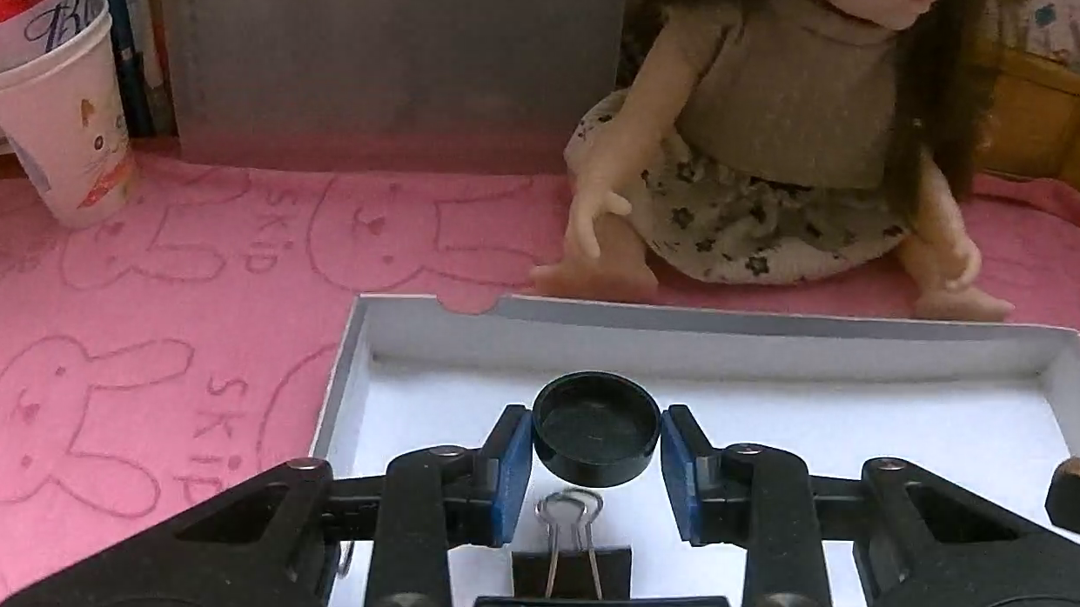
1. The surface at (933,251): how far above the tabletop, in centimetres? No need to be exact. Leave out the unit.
4
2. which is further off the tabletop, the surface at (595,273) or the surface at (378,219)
surface at (595,273)
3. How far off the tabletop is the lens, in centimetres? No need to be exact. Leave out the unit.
19
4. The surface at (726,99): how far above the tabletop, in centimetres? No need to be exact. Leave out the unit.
7
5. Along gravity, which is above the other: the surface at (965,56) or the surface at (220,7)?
surface at (965,56)
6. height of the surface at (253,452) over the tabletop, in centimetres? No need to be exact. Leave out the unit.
0
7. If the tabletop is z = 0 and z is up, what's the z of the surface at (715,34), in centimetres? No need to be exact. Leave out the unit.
9
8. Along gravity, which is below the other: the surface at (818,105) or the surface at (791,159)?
surface at (791,159)
